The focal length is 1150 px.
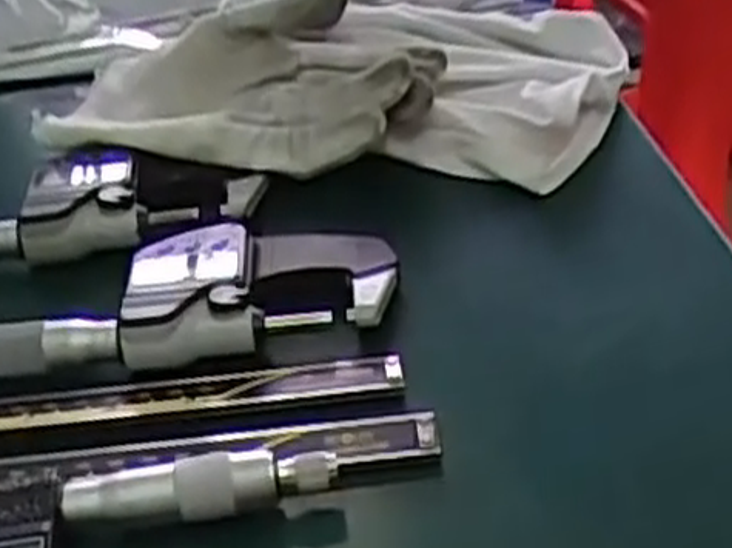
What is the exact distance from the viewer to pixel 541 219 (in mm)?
434

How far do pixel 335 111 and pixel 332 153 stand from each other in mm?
16

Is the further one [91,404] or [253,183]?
[253,183]

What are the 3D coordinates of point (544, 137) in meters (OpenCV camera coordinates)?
(0.066, -0.051, 0.433)

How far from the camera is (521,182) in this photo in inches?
17.18

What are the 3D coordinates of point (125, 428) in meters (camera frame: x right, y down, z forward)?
(-0.073, 0.047, 0.350)

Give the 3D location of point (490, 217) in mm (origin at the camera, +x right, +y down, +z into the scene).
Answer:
(46, -21, 432)

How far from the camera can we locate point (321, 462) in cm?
32.8

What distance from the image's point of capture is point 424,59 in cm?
45.9

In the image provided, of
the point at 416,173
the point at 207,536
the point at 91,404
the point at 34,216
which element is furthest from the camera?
the point at 416,173

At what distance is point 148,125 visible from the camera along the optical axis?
449 mm

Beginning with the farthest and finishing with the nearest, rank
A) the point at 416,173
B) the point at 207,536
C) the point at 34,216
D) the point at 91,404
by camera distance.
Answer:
1. the point at 416,173
2. the point at 34,216
3. the point at 91,404
4. the point at 207,536

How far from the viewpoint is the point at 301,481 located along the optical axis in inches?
12.79

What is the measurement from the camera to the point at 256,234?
41.0cm

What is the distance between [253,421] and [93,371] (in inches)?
2.28

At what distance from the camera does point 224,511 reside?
32.1cm

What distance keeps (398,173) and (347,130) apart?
33mm

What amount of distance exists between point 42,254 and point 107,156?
5.3cm

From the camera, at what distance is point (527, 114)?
0.446 meters

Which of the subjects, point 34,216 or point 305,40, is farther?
point 305,40

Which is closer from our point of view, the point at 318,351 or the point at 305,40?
the point at 318,351

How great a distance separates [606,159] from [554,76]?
0.038m

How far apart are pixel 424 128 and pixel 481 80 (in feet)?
0.147
